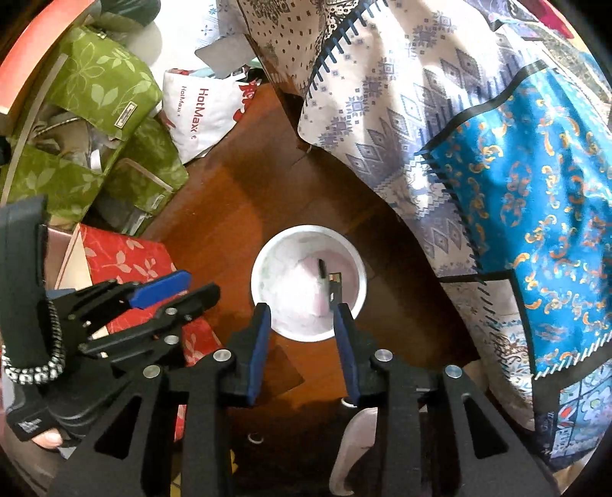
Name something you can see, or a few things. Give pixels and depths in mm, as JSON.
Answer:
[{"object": "marker", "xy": [321, 268], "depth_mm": 527}, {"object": "box", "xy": [334, 288], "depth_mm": 515}]

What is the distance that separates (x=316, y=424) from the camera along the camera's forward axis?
1.675 ft

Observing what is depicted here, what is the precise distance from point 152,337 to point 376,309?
1.639 ft

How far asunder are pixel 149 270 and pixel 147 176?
285 mm

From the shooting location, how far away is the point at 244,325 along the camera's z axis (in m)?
0.599

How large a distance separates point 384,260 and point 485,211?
0.409 m

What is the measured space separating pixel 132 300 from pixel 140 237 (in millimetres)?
775

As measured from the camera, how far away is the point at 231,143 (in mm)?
687

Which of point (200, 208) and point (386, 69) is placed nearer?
point (386, 69)

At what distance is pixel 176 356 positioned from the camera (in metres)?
0.089

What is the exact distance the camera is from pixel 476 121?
4.26 inches

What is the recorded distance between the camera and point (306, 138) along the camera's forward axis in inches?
8.21

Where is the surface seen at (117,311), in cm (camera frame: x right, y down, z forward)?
(-13.3, 4.3, 13.2)

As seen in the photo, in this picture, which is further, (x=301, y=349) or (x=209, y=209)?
(x=209, y=209)

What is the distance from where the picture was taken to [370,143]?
0.606 feet

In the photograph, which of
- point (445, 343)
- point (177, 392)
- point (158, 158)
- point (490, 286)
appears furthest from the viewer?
point (158, 158)

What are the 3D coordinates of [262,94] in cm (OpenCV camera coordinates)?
(-12.5, -56.0, 68.9)

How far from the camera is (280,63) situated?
0.228 m
